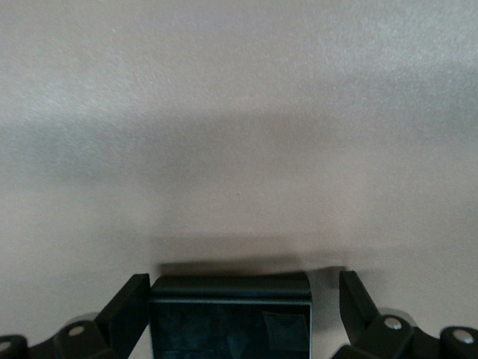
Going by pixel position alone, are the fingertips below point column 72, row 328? No.
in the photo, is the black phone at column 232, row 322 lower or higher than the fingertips The black phone at column 232, row 322 is lower in the photo.
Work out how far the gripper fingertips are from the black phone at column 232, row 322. It measures 3.1 centimetres.
